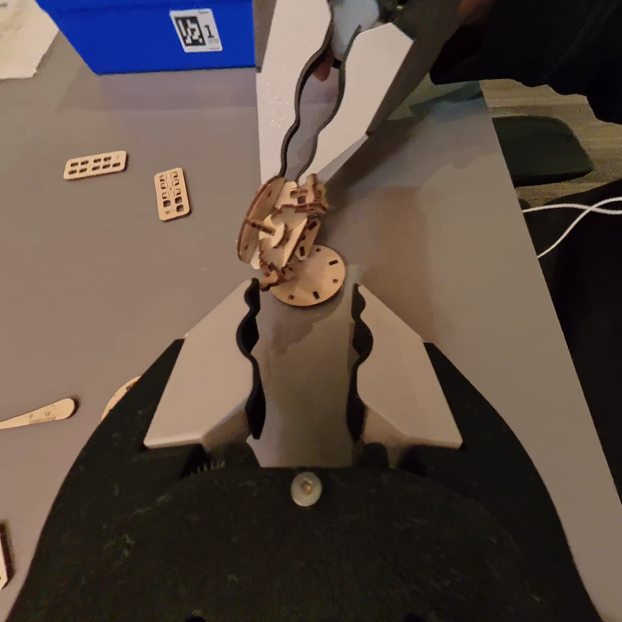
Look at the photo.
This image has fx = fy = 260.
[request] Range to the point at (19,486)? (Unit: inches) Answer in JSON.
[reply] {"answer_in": 5.7}
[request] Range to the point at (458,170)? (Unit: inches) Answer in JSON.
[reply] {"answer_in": 8.5}
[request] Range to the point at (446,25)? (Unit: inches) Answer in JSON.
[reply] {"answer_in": 4.7}
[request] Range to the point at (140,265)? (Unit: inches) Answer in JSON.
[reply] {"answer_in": 7.7}
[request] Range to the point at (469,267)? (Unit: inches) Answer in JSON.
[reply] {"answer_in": 7.1}
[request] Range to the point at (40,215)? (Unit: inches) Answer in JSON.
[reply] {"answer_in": 8.7}
